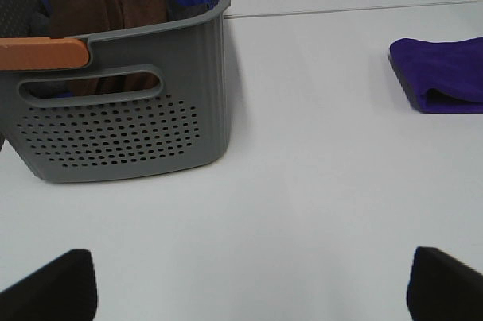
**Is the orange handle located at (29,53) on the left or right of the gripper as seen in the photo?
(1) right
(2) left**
2

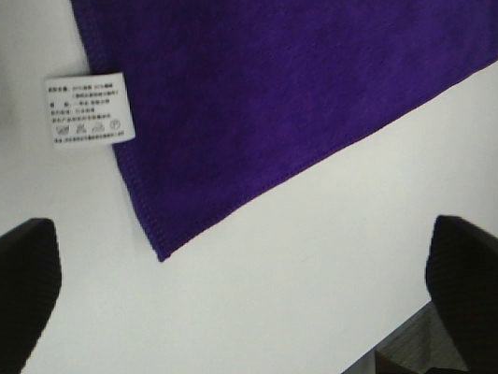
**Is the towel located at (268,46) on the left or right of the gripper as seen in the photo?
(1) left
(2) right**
2

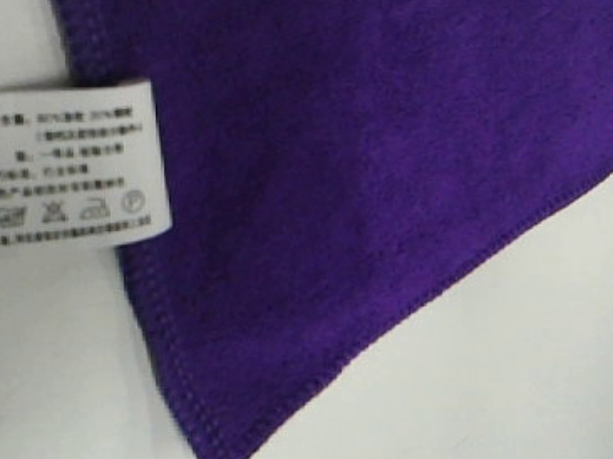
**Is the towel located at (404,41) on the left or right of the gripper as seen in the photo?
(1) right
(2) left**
1

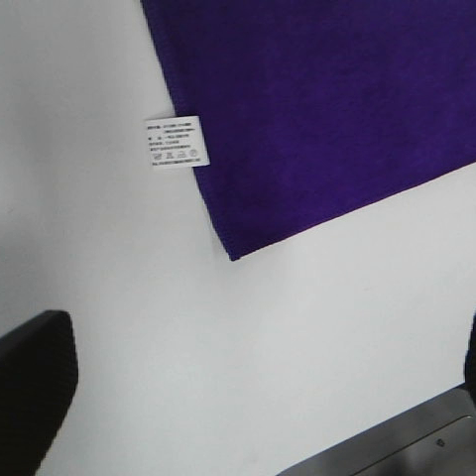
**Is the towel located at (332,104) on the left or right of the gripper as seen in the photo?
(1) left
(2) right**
2

